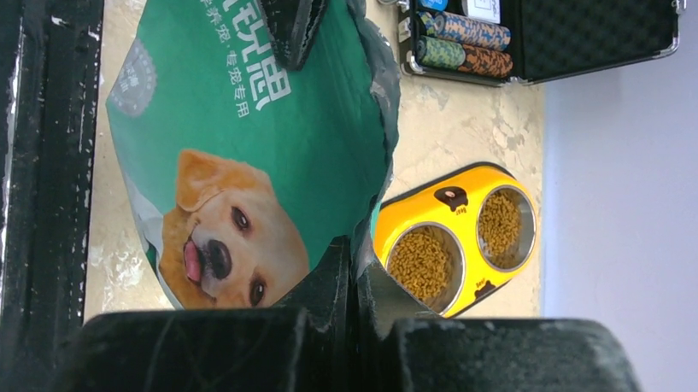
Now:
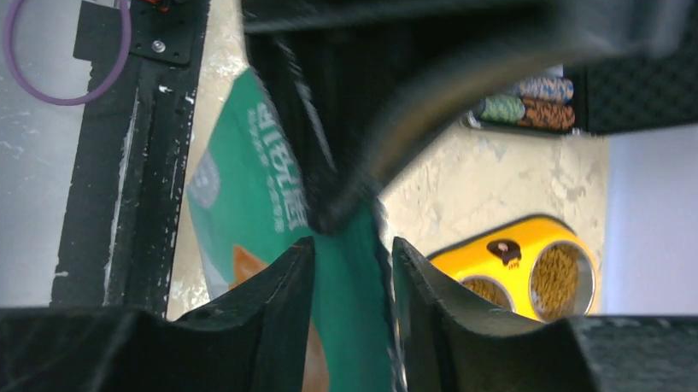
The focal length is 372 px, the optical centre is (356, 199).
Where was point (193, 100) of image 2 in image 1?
[98, 36]
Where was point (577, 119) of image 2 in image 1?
[515, 67]
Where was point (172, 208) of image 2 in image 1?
[82, 163]
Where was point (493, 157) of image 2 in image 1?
[436, 106]
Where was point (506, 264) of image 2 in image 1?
[453, 210]
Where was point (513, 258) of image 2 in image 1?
[460, 204]
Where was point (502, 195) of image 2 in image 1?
[447, 143]
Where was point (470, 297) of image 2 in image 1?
on the gripper
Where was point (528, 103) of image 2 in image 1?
[468, 48]
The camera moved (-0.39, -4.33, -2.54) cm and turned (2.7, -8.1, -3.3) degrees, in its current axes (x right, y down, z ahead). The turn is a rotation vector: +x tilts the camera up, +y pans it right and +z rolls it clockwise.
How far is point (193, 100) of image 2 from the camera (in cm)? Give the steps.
Same point in image 1: (98, 36)
Lens distortion: small
Corrected for the turn = (98, 36) rotated by (-2.7, 8.1, 3.3) degrees = (181, 57)
Disparity in y = 57 - 100 = -43 px
Pixels from centre = 57 - 199 = -142 px
Depth = (focal length × move down - pixels from centre × move ahead) / disparity = (372 × (-4.33) - (-142) × (-2.54)) / (-43) = (-1610.76 - 360.68) / (-43) = -1971.44 / (-43) = 45.8 cm
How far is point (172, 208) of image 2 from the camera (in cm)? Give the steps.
Same point in image 1: (82, 163)
Lens distortion: small
Corrected for the turn = (82, 163) rotated by (-2.7, 8.1, 3.3) degrees = (159, 170)
Disparity in y = 170 - 208 = -38 px
Pixels from centre = 170 - 199 = -29 px
Depth = (focal length × move down - pixels from centre × move ahead) / disparity = (372 × (-4.33) - (-29) × (-2.54)) / (-38) = (-1610.76 - 73.66) / (-38) = -1684.42 / (-38) = 44.3 cm
